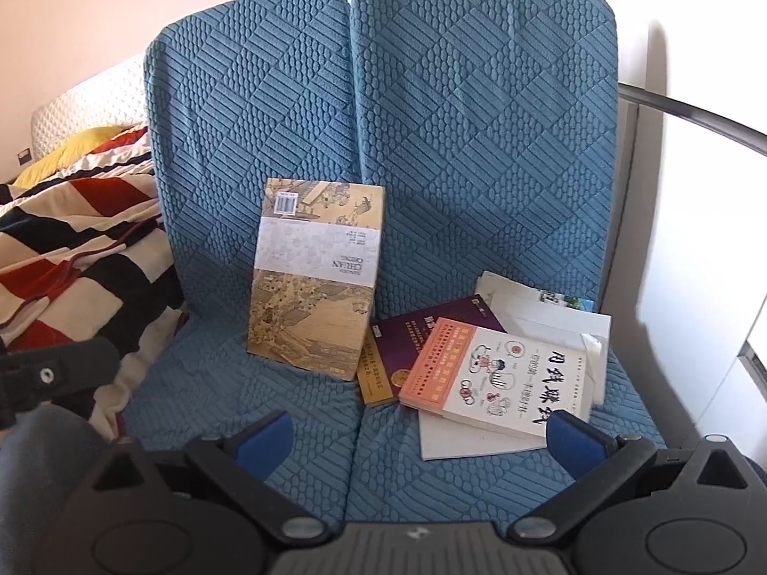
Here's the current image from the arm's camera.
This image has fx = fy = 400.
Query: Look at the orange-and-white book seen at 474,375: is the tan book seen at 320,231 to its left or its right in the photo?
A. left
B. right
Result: A.
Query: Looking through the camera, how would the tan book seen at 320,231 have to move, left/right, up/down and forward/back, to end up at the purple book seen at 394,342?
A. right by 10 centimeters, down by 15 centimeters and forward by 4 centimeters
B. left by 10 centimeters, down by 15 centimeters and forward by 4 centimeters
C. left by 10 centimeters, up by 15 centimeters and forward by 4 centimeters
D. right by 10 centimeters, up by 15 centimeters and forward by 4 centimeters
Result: A.
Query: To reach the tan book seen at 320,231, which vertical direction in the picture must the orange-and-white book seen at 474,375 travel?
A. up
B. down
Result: A.
